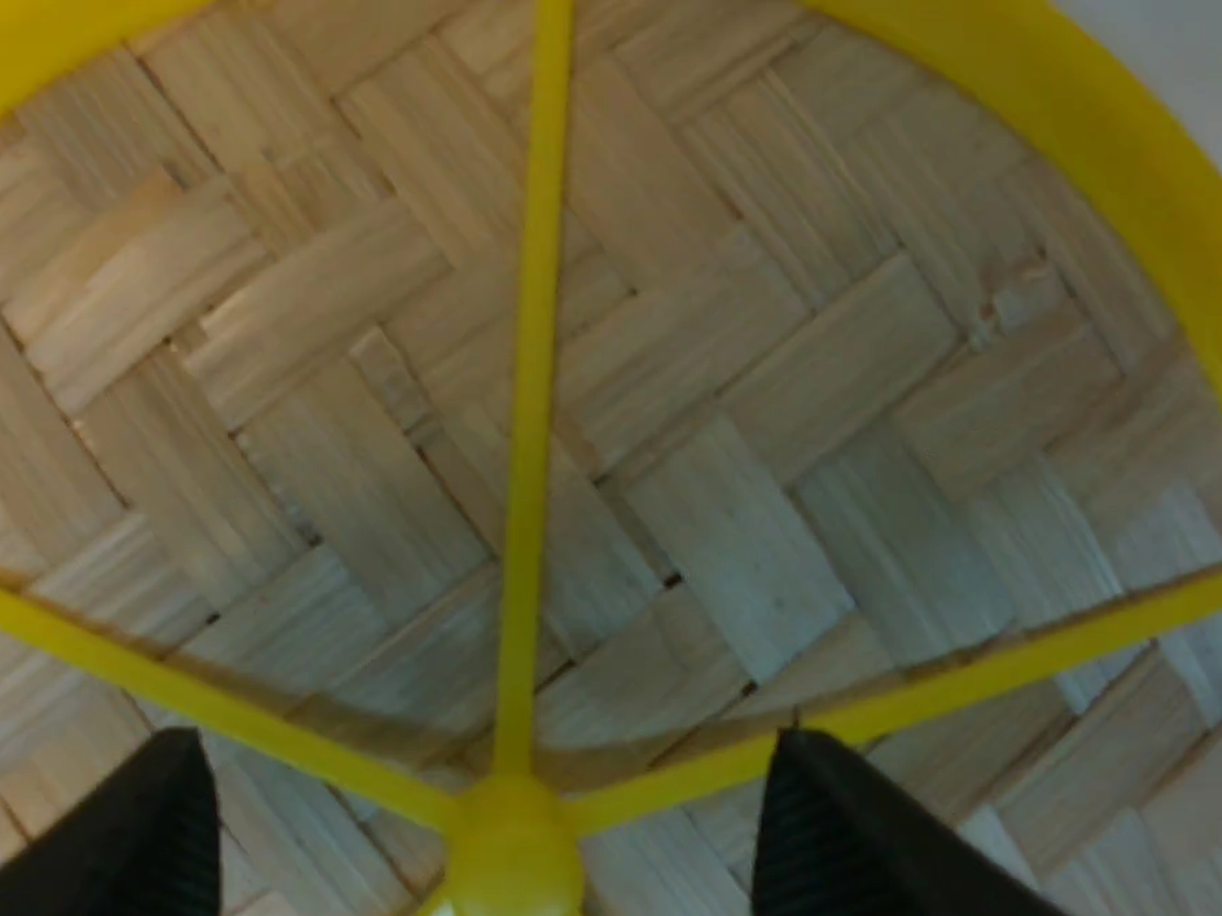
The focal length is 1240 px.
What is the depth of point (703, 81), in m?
0.144
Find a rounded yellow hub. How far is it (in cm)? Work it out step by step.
Position in the image: (516, 876)
Endpoints: (448, 863), (581, 863)
Span in pixels = 581 − 448 = 133 px
True span ≈ 1.4 cm
Distance from the camera = focal length × true span / span in pixels = 1240 × 1.4 / 133 = 13.1 cm
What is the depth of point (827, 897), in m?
0.099
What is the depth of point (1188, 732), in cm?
15.4
